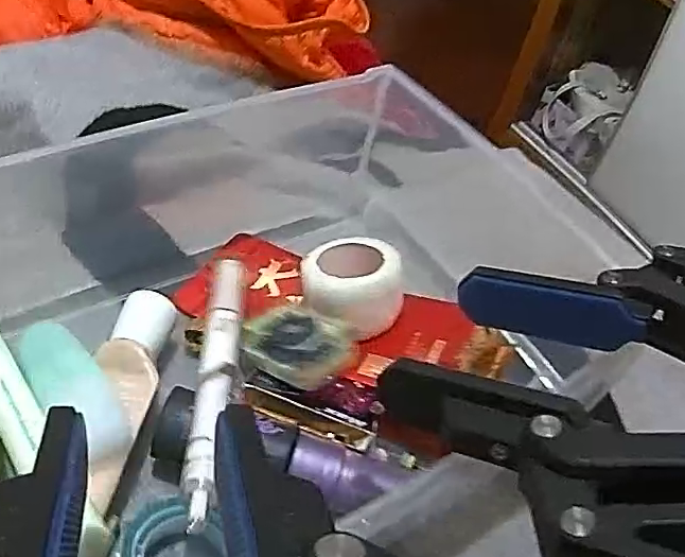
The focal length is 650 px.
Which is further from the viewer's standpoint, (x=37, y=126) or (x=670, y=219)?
(x=670, y=219)

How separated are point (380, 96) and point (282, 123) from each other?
0.177 feet

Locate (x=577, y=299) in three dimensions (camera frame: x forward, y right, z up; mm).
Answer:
(181, 69, -6)

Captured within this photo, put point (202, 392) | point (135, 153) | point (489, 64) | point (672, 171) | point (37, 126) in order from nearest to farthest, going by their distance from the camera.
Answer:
point (202, 392)
point (135, 153)
point (37, 126)
point (672, 171)
point (489, 64)

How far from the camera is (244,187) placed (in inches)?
10.68

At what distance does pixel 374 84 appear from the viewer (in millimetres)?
281

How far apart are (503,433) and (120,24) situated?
0.41m

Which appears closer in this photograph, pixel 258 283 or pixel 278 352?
pixel 278 352

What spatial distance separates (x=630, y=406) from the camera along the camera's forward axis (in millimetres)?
288

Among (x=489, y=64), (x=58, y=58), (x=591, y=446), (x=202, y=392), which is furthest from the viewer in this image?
(x=489, y=64)

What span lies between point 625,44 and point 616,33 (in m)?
0.04

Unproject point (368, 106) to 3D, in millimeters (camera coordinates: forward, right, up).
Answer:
(288, 14, 76)

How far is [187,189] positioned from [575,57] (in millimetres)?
1571

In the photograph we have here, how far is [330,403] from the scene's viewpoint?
22.2 cm

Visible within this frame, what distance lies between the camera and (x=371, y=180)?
1.038 feet

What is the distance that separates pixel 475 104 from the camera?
6.143ft

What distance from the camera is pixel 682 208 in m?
1.32

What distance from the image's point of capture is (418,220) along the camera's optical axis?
11.92 inches

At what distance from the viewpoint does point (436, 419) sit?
16.0 cm

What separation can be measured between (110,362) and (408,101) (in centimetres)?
16.7

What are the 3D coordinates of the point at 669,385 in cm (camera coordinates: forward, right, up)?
(30.5, 17.3, -5.4)

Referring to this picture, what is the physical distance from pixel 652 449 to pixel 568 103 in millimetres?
1590

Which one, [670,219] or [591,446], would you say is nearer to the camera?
[591,446]
